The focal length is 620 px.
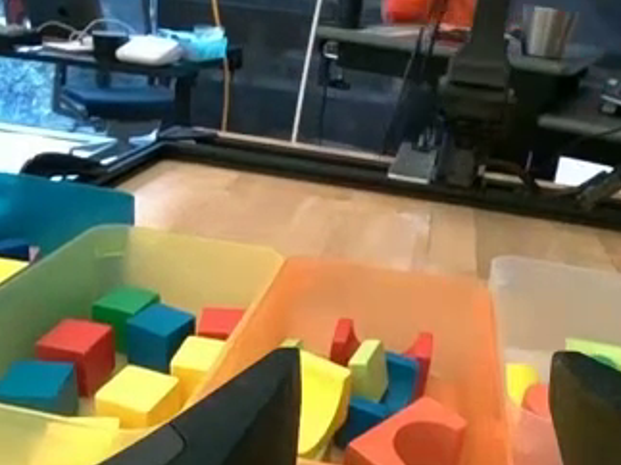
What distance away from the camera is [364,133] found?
3369 millimetres

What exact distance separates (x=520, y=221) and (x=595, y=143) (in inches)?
13.63

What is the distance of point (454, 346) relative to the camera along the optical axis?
15.06 inches

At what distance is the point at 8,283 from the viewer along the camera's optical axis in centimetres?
32.9

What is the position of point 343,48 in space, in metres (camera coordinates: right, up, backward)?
(0.060, 0.324, -1.124)

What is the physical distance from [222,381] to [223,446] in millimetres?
230

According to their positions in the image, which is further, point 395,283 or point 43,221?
point 43,221

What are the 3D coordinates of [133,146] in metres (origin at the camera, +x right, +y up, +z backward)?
(-0.215, 0.103, -0.787)

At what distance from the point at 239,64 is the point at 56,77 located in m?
1.11

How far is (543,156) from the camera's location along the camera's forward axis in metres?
1.01

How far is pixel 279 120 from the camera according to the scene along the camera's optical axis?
341.9 cm

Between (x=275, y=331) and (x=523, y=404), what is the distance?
0.501 feet

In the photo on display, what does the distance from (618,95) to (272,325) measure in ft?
2.92

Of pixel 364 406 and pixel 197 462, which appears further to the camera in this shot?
pixel 364 406

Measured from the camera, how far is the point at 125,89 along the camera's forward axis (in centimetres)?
301.3

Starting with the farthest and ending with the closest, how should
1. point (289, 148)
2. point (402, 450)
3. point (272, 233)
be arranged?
1. point (289, 148)
2. point (272, 233)
3. point (402, 450)

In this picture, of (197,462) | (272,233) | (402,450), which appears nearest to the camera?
(197,462)

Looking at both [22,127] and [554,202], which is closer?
[554,202]

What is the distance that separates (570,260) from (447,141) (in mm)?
215

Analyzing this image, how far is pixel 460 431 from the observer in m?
0.30

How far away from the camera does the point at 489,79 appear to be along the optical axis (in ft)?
2.19

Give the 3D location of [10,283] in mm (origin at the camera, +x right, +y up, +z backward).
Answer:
(-154, -27, -330)

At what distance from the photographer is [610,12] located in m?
2.61
